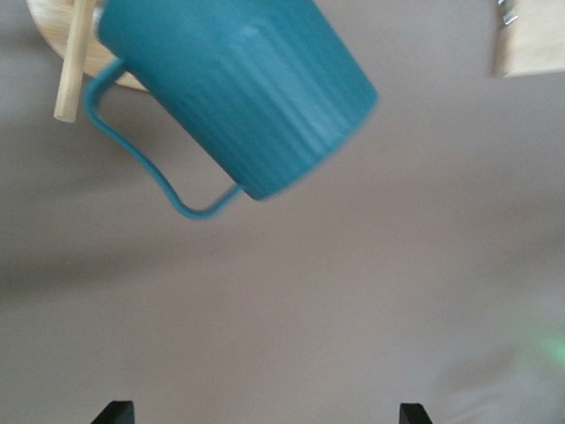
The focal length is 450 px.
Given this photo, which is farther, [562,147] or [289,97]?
[562,147]

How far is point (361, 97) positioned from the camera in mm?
183

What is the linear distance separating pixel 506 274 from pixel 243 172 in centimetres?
68.8

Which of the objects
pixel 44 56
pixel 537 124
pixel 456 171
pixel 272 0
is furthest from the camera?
pixel 537 124

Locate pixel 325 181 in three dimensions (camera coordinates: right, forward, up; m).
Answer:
(0.049, 0.519, 0.034)

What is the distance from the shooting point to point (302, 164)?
18.0 cm

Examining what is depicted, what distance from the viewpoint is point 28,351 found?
1.384 ft

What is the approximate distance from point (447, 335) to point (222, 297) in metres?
0.415

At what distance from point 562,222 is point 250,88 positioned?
0.788 metres

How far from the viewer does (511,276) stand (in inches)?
29.51

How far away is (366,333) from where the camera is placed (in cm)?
62.4

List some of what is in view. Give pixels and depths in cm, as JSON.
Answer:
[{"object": "thin peg", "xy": [69, 64], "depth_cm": 24.3}, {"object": "cup", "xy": [237, 75], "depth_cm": 16.7}]

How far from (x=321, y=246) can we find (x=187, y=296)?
0.169 meters

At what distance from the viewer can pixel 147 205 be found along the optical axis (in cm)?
43.5

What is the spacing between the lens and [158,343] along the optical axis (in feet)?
1.579

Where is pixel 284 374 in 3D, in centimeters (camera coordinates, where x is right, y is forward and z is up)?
(0.3, 57.6, -21.5)

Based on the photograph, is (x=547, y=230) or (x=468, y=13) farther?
(x=547, y=230)

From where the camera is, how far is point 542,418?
98.1 cm
